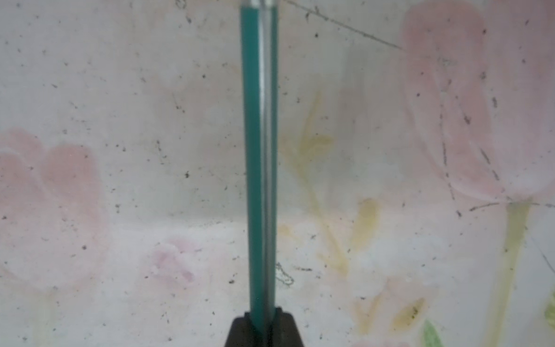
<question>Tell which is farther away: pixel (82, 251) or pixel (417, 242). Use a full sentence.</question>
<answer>Of pixel (82, 251) and pixel (417, 242), the one with the larger depth is pixel (417, 242).</answer>
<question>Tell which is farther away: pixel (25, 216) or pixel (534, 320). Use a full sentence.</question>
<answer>Of pixel (25, 216) and pixel (534, 320), the one with the larger depth is pixel (534, 320).</answer>
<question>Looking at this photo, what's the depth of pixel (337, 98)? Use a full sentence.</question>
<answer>From the lens, pixel (337, 98) is about 12.9 cm away.</answer>
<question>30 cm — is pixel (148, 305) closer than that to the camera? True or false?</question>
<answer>true</answer>
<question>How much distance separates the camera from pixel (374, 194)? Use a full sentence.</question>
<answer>The estimated depth of pixel (374, 194) from the camera is 14.6 cm.</answer>
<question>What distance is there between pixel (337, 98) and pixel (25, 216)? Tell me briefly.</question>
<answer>Straight-line distance, pixel (337, 98) to pixel (25, 216): 13.6 cm.</answer>
